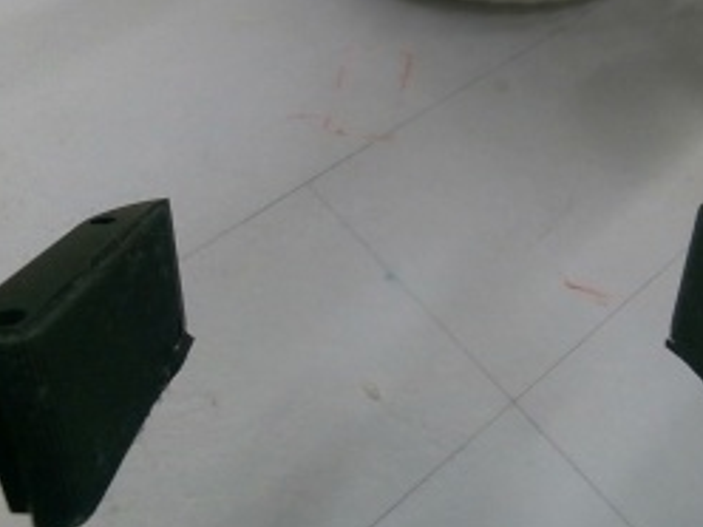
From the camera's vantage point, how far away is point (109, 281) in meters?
0.08

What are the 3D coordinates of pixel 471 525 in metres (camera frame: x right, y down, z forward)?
(0.029, 0.062, 0.141)

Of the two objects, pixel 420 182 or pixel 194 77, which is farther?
pixel 194 77

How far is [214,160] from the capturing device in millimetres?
199

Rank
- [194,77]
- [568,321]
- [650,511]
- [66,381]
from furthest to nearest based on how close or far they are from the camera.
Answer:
1. [194,77]
2. [568,321]
3. [650,511]
4. [66,381]

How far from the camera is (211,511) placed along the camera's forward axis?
143 mm

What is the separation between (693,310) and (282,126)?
147 millimetres

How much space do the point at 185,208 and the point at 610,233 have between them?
12.9 centimetres

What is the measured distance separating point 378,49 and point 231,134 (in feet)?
0.21

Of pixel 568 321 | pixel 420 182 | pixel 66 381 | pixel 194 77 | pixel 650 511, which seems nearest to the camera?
pixel 66 381

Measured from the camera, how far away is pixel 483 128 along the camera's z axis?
8.07 inches

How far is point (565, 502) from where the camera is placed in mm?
143

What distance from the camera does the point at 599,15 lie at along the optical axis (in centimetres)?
23.3

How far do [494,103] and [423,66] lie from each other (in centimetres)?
2.9

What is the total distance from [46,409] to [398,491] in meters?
0.10

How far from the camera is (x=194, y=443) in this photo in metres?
0.15

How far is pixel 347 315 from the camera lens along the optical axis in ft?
0.56

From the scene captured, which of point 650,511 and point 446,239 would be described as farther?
point 446,239

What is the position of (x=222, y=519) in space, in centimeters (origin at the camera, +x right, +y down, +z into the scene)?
(-3.0, 6.0, 14.2)

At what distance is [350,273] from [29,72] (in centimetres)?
13.6

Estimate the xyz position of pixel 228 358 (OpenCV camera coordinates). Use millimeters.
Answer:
(-32, 25, 163)

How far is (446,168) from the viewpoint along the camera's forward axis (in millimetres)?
197
